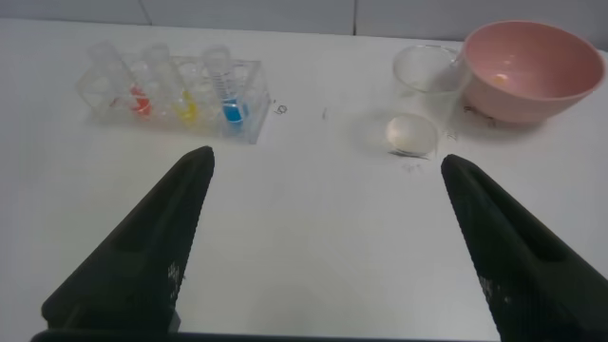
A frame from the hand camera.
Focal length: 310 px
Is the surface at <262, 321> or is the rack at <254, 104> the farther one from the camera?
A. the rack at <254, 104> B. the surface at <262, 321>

A

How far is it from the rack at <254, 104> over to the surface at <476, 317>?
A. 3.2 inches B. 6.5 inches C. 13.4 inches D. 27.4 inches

C

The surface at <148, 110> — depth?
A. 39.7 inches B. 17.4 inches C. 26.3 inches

B

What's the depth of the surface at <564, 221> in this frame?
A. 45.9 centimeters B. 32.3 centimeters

B

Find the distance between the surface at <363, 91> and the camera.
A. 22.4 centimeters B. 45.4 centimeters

B

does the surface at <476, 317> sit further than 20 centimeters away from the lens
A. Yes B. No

A

